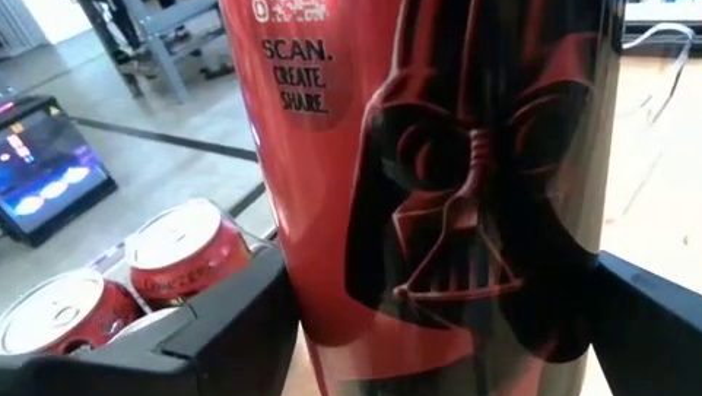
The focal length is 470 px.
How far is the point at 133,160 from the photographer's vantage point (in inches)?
109.66

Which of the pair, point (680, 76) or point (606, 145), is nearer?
point (606, 145)

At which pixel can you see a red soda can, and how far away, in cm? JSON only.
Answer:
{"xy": [438, 173], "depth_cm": 6.9}

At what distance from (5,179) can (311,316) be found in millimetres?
2594

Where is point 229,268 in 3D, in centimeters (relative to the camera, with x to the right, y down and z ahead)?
(-6.9, 4.0, 28.2)

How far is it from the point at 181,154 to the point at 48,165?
0.602 meters

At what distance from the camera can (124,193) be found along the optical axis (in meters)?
2.490

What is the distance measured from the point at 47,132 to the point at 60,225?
0.446 m

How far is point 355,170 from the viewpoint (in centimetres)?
7.2

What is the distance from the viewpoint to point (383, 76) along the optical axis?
6.5cm

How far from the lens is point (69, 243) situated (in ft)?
7.422

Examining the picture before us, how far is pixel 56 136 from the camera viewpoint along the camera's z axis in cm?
233.5

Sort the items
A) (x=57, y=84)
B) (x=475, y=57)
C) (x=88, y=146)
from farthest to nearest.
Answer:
(x=57, y=84)
(x=88, y=146)
(x=475, y=57)

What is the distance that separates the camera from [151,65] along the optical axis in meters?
3.397

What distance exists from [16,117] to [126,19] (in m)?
1.318

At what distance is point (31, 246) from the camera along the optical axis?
7.628 feet

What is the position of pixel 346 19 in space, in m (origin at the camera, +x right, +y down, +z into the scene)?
(0.000, -0.024, 0.063)

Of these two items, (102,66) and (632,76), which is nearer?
(632,76)
